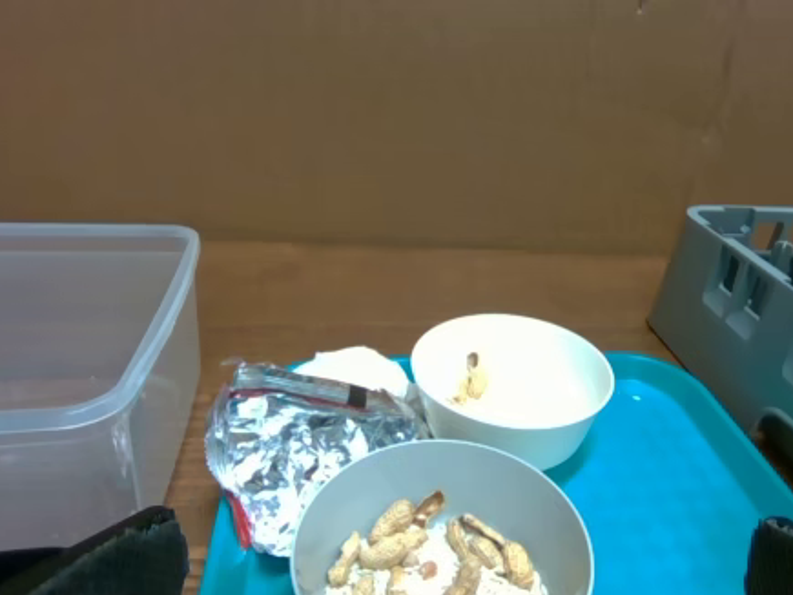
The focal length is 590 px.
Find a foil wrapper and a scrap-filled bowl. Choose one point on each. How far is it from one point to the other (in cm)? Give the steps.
Foil wrapper: pixel (294, 426), depth ~ 29.0 cm
Scrap-filled bowl: pixel (496, 490), depth ~ 28.4 cm
Gap across the image ~ 10.3 cm
Depth gap = 29.0 - 28.4 = 0.6 cm
Distance = sqrt(gap across the image**2 + depth gap**2) = sqrt(10.3**2 + 0.6**2) = 10.3 cm
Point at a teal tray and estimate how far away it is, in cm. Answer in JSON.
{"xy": [671, 484], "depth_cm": 34.4}
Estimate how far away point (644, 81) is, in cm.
56.3
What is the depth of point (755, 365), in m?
0.386
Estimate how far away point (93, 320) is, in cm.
36.9
